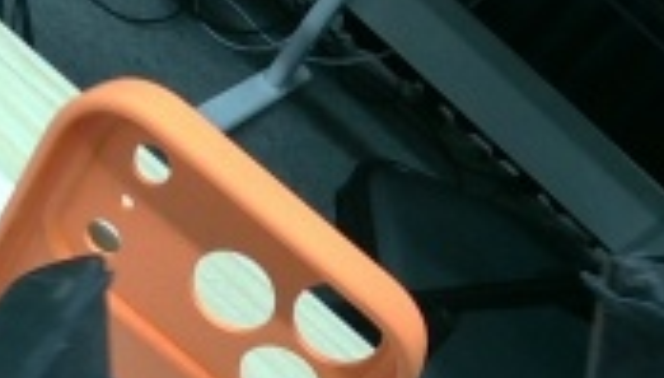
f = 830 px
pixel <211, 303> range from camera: 0.364 metres
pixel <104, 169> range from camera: 0.148 metres
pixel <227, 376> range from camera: 0.160 metres
